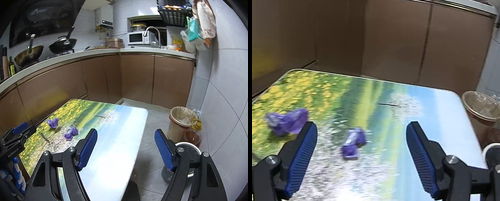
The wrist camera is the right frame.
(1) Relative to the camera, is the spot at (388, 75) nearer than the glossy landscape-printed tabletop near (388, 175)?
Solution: No
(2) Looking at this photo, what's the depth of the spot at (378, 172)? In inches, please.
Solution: 12 inches
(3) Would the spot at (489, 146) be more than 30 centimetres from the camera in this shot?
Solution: Yes
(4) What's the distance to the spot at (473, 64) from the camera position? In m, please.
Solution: 1.11 metres
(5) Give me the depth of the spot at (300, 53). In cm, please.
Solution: 64 centimetres
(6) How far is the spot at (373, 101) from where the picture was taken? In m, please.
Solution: 0.49 metres
